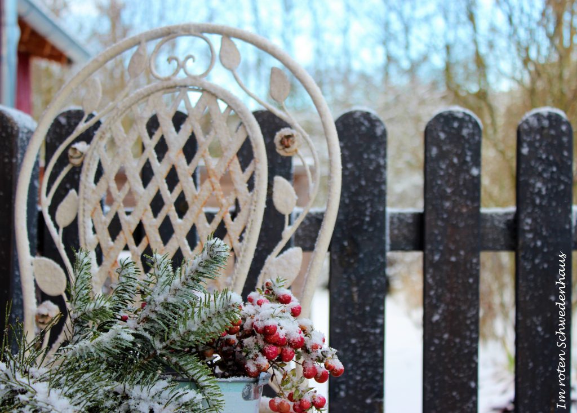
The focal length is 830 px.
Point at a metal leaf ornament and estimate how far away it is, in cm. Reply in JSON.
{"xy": [285, 266], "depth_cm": 92.4}
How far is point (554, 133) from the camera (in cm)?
104.2
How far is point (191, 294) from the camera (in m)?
0.677
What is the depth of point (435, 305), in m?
1.028
